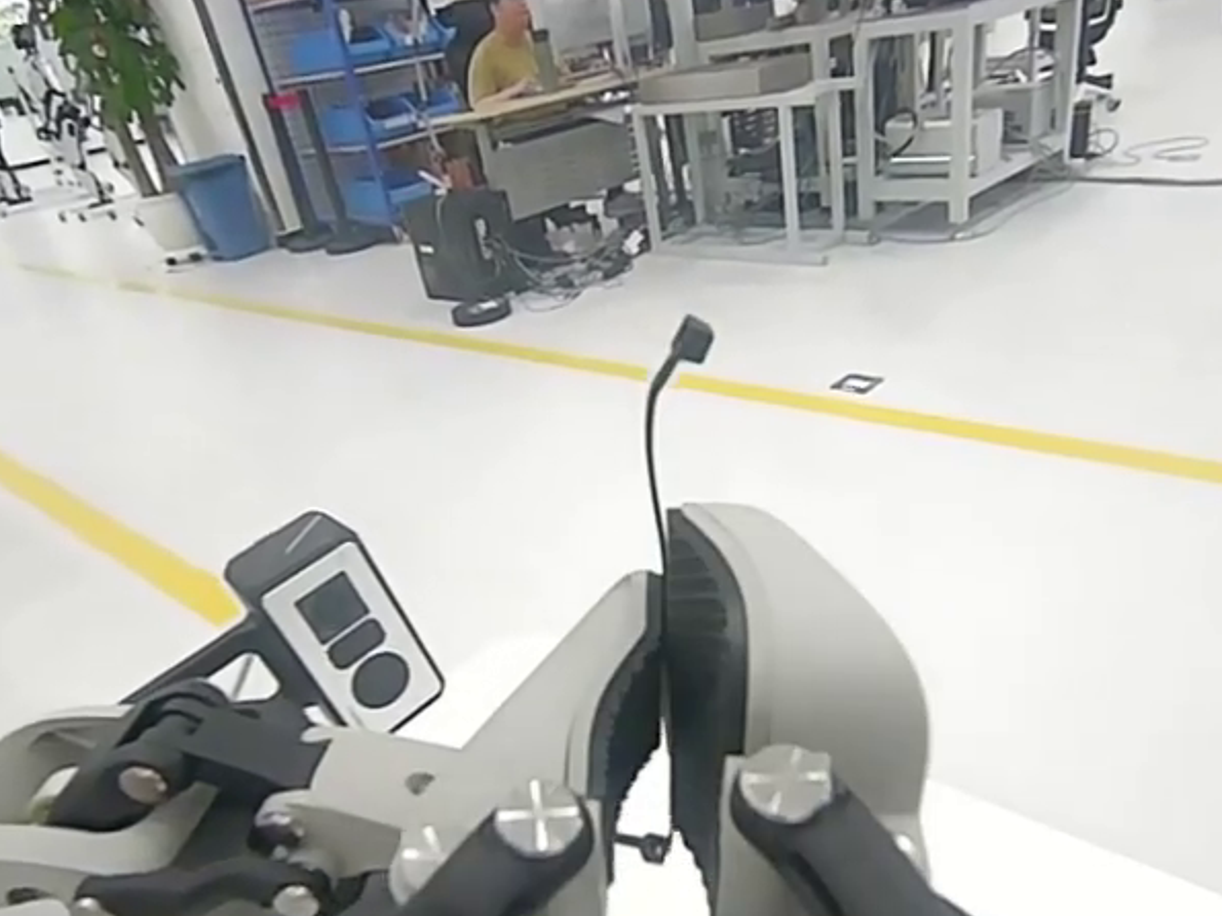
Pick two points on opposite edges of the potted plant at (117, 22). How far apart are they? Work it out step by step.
True size: about 53.0 cm
Opposite edges: (62, 54), (149, 4)
Apparent size = sqrt((149 - 62)^2 + (54 - 4)^2) = 100 px
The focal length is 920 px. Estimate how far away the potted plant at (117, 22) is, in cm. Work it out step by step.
Distance from the camera = focal length * true size / apparent size = 920 * 53.0 / 100 = 487.6 cm
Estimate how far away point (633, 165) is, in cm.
426.5
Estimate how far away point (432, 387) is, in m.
3.199
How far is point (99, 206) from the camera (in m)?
5.959
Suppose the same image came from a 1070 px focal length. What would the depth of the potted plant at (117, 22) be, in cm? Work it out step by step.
Distance from the camera = focal length * true size / apparent size = 1070 * 53.0 / 100 = 567.1 cm
